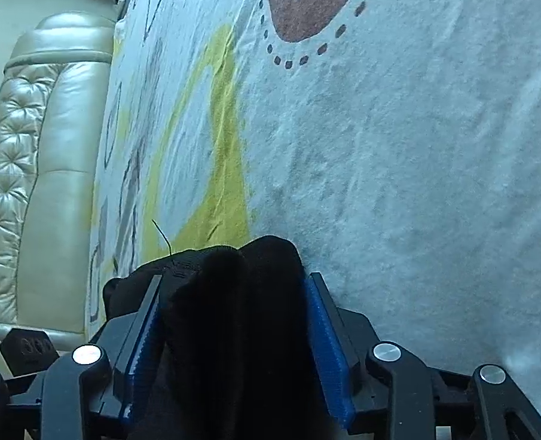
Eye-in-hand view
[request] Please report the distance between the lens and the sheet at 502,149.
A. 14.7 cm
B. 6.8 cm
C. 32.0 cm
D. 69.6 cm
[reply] B.
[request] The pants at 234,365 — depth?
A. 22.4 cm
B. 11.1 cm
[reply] B.
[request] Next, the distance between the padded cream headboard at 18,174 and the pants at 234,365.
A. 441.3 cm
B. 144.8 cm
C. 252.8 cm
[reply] B.
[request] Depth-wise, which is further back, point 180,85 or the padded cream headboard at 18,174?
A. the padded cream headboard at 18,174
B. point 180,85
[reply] A.
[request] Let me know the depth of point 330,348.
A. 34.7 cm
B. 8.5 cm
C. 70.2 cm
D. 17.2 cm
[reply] B.
